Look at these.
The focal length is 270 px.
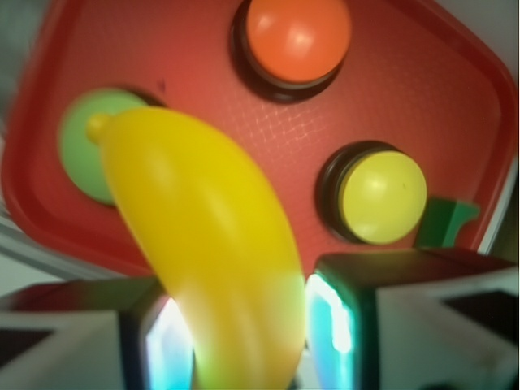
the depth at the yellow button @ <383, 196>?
About 18.7 cm.
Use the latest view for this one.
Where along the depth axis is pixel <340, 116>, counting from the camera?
About 21.3 cm.
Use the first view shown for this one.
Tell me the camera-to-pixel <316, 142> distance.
About 21.3 cm.
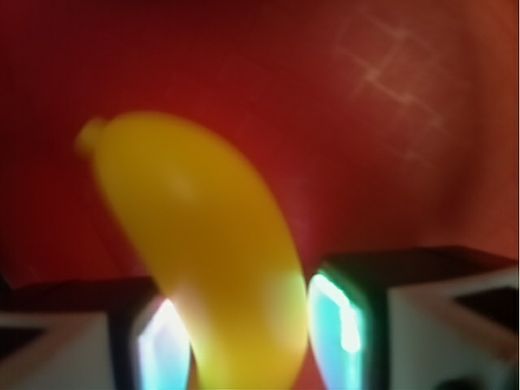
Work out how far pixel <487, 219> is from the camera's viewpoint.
About 6.4 cm.
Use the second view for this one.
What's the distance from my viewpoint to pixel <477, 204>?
About 6.5 cm.
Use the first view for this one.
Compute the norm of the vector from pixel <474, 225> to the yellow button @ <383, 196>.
About 12.9 cm.
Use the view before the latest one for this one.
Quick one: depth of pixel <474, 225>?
About 23.5 cm.
